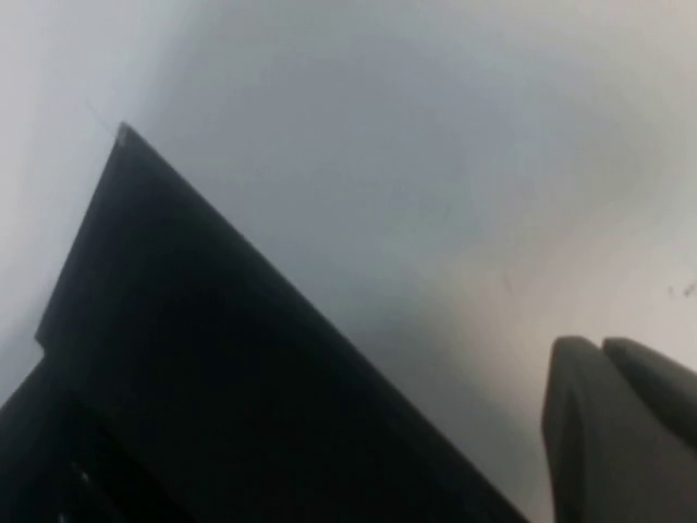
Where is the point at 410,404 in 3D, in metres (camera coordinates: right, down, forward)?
(0.018, 0.034, 0.165)

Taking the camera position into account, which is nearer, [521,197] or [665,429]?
[665,429]

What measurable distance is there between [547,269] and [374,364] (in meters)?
0.049

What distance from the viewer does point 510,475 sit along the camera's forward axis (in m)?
0.160

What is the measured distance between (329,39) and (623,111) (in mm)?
73

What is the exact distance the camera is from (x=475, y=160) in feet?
0.520

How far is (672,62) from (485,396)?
3.41 inches

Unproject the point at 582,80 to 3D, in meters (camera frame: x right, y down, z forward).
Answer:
(0.055, -0.043, 0.151)

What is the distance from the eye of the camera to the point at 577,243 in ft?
0.499

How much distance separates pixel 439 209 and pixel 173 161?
74mm

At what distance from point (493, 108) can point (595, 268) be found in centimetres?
4.4

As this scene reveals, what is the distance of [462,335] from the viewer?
6.32 inches

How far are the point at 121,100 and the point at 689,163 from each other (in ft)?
0.474

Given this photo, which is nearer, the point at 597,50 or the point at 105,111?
the point at 597,50

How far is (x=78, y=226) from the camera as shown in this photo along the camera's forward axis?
188mm

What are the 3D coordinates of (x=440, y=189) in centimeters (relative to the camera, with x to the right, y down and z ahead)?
(2.5, -2.0, 16.1)

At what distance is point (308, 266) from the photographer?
171mm

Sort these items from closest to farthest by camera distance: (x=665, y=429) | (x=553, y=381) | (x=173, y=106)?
(x=665, y=429) < (x=553, y=381) < (x=173, y=106)

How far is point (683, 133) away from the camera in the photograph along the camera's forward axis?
145mm

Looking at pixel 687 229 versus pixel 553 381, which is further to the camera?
pixel 687 229

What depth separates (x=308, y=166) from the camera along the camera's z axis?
170 millimetres

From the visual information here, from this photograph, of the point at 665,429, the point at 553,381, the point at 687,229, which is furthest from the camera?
the point at 687,229

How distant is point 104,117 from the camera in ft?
0.606
